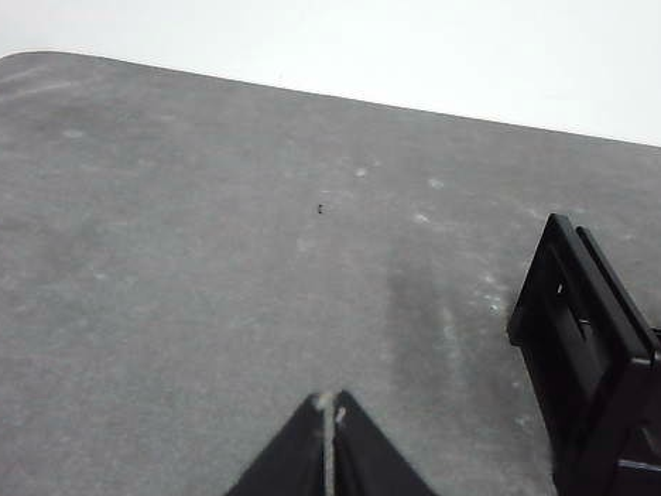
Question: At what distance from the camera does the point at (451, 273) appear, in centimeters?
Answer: 42.2 centimeters

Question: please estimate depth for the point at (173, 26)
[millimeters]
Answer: 698 millimeters

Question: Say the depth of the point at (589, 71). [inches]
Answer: 27.0 inches

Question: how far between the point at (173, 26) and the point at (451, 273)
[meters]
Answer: 0.451 meters

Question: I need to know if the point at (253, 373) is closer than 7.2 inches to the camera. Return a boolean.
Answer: false

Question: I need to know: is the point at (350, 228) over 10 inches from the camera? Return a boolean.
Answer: true

